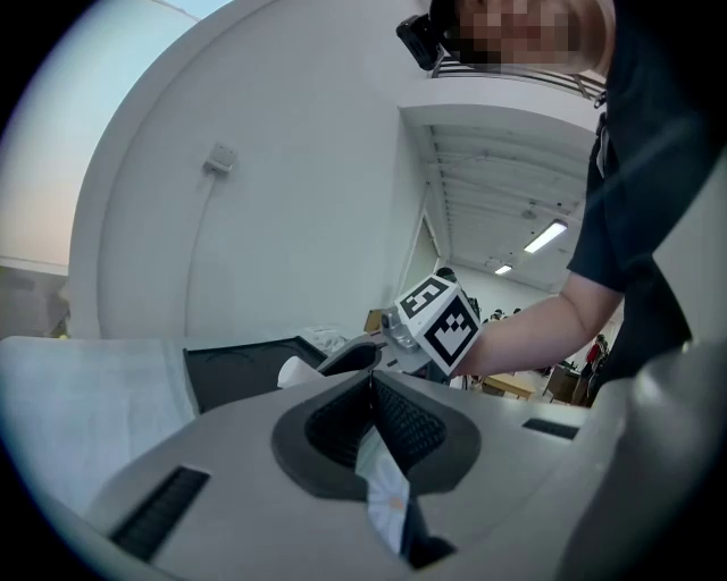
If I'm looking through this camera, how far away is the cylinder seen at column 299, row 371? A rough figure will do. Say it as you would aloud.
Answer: one hundred fifty-five millimetres
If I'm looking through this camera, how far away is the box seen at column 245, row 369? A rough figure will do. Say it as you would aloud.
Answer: two hundred thirty-five millimetres
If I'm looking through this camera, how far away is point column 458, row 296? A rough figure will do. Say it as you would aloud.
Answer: one hundred fifty millimetres
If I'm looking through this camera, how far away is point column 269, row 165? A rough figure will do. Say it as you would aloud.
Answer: four hundred ninety-eight millimetres
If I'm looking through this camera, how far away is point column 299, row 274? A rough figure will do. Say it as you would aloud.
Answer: seven hundred ninety-six millimetres
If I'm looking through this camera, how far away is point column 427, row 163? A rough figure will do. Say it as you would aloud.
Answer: one thousand six hundred forty-three millimetres
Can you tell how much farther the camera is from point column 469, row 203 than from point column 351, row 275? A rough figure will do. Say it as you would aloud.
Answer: one thousand one hundred fifty-seven millimetres
